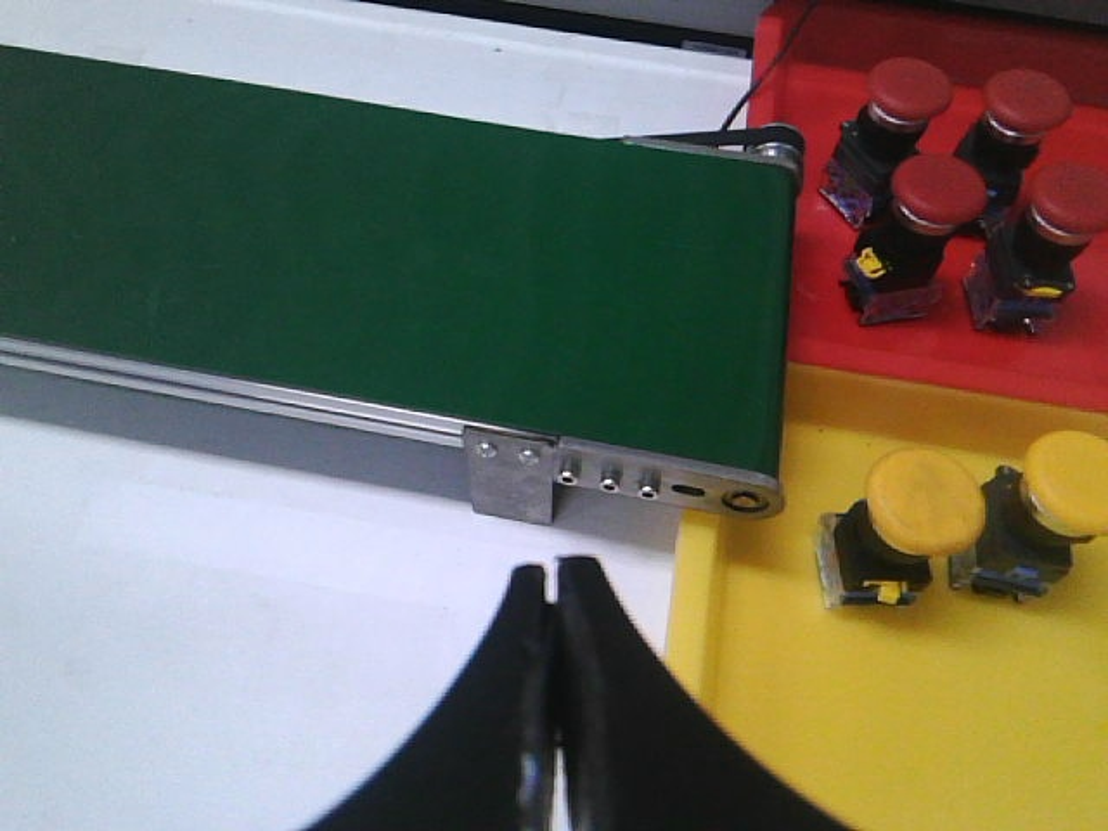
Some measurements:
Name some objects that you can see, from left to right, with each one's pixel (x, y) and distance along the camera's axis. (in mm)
- green conveyor belt: [618, 293], 330 mm
- red tray: [819, 85], 501 mm
- red push button: [904, 89], 383 mm
- yellow push button: [920, 502], 277 mm
- red push button: [940, 191], 350 mm
- yellow tray: [949, 710], 317 mm
- red push button: [1027, 103], 379 mm
- yellow push button: [1065, 473], 284 mm
- red push button: [1070, 198], 348 mm

